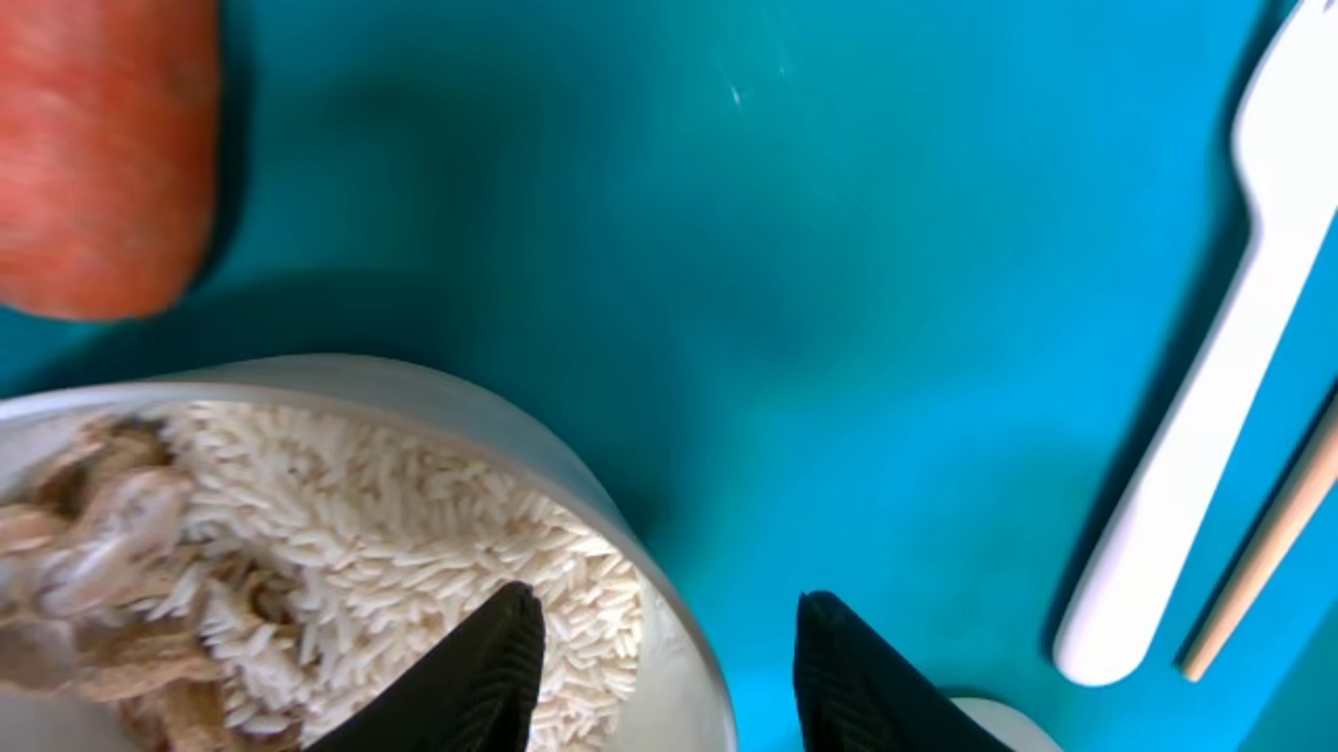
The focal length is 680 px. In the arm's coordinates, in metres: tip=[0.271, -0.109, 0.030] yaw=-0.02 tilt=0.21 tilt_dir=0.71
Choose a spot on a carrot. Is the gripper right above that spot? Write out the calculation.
Carrot: at (109, 61)
Spot straight below the gripper: (648, 547)
Error right in the image: about -0.060 m
Error up in the image: about 0.071 m
Image right, in the arm's axes = (cos(yaw), sin(yaw)) = (cos(-0.02), sin(-0.02)) = (1.000, -0.020)
Image up, in the arm's axes = (-sin(yaw), cos(yaw)) = (0.020, 1.000)
Move = error right * image right + error up * image up = -0.060 * (1.000, -0.020) + 0.071 * (0.020, 1.000) = (-0.059, 0.072) m
Goal = tip + move = (0.271, -0.109) + (-0.059, 0.072) = (0.212, -0.037) m
Length of the move = sqrt((-0.059)^2 + 0.072^2) = 0.093 m
Lined up (within 0.02 m)? 0.093 >= 0.02, so no
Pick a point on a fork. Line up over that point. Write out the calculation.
Fork: at (1284, 136)
Spot straight below the gripper: (648, 547)
Error right in the image: about 0.109 m
Error up in the image: about 0.066 m
Image right, in the arm's axes = (cos(yaw), sin(yaw)) = (cos(-0.02), sin(-0.02)) = (1.000, -0.020)
Image up, in the arm's axes = (-sin(yaw), cos(yaw)) = (0.020, 1.000)
Move = error right * image right + error up * image up = 0.109 * (1.000, -0.020) + 0.066 * (0.020, 1.000) = (0.110, 0.064) m
Goal = tip + move = (0.271, -0.109) + (0.110, 0.064) = (0.381, -0.045) m
Length of the move = sqrt(0.110^2 + 0.064^2) = 0.127 m
Lined up before the move (within 0.02 m)? 0.127 >= 0.02, so no
